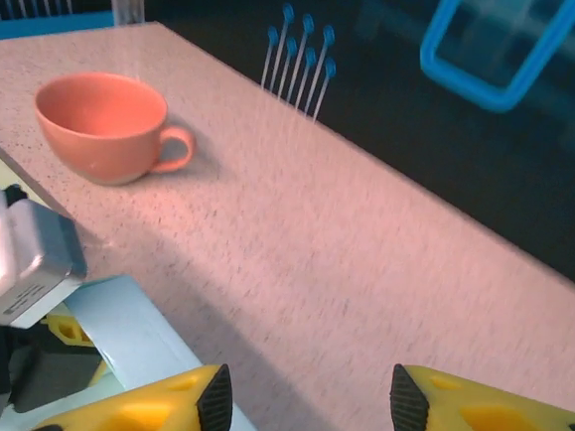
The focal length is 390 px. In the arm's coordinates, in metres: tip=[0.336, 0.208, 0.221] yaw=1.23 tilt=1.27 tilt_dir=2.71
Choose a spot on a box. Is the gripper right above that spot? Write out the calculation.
Box: at (137, 341)
Where the gripper would land: below the image
Gap right in the image ~ -0.063 m
Gap up in the image ~ 0.064 m
Image right, in the arm's axes = (cos(yaw), sin(yaw)) = (cos(1.23), sin(1.23)) = (0.334, 0.942)
Image up, in the arm's axes = (-sin(yaw), cos(yaw)) = (-0.942, 0.334)
Move = gap right * image right + gap up * image up = -0.063 * (0.334, 0.942) + 0.064 * (-0.942, 0.334) = (-0.081, -0.038) m
New position = tip + move = (0.336, 0.208) + (-0.081, -0.038) = (0.255, 0.170) m
Distance to move = sqrt((-0.081)**2 + (-0.038)**2) = 0.089 m
Lined up (within 0.02 m)? 0.089 >= 0.02, so no
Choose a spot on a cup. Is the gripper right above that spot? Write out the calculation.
Cup: at (107, 128)
Where the gripper would land: below the image
Gap right in the image ~ -0.181 m
Gap up in the image ~ 0.348 m
Image right, in the arm's axes = (cos(yaw), sin(yaw)) = (cos(1.23), sin(1.23)) = (0.334, 0.942)
Image up, in the arm's axes = (-sin(yaw), cos(yaw)) = (-0.942, 0.334)
Move = gap right * image right + gap up * image up = -0.181 * (0.334, 0.942) + 0.348 * (-0.942, 0.334) = (-0.388, -0.054) m
New position = tip + move = (0.336, 0.208) + (-0.388, -0.054) = (-0.052, 0.154) m
Distance to move = sqrt((-0.388)**2 + (-0.054)**2) = 0.392 m
Lined up (within 0.02 m)? 0.392 >= 0.02, so no
